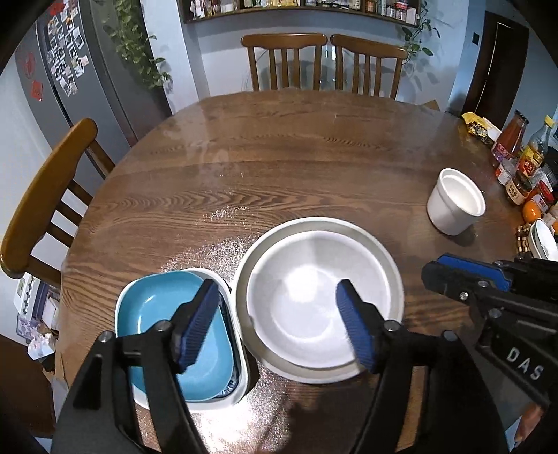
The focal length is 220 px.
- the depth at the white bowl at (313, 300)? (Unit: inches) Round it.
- 7 inches
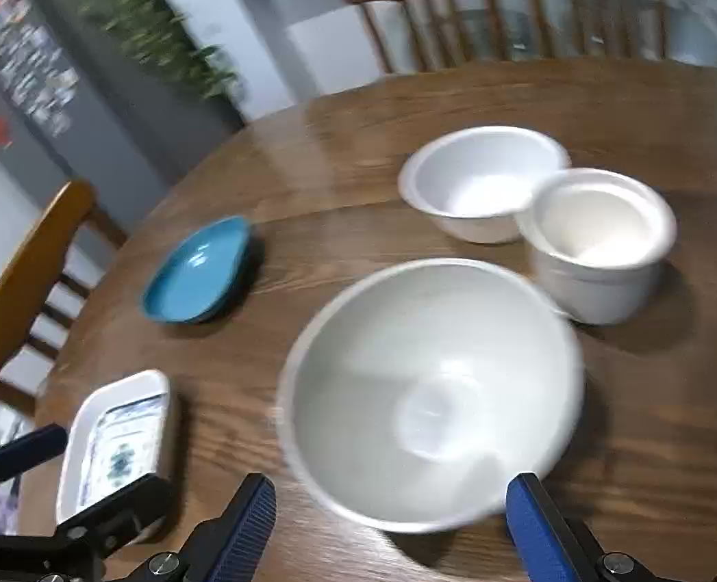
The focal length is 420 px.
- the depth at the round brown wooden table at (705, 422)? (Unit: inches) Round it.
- 7 inches
